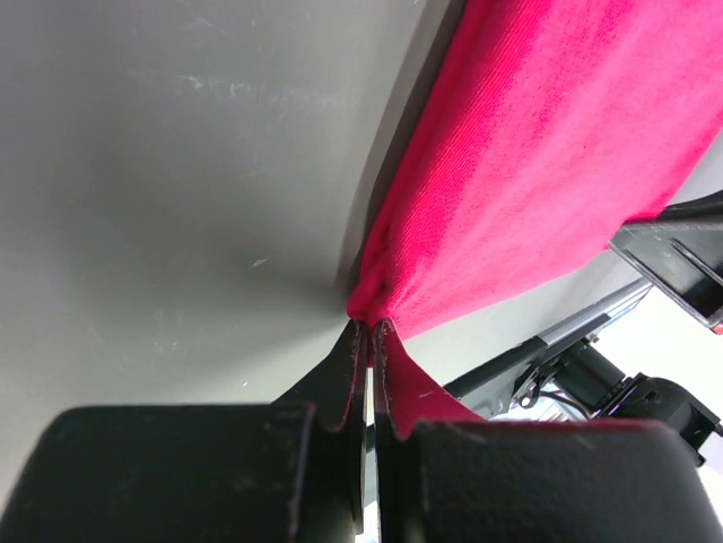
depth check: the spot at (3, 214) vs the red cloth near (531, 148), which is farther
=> red cloth near (531, 148)
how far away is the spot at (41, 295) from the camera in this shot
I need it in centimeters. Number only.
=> 8
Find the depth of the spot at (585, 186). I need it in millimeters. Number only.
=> 180
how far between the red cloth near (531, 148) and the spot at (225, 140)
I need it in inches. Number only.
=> 4
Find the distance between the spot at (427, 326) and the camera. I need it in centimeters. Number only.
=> 17
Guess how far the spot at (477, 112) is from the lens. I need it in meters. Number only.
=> 0.11
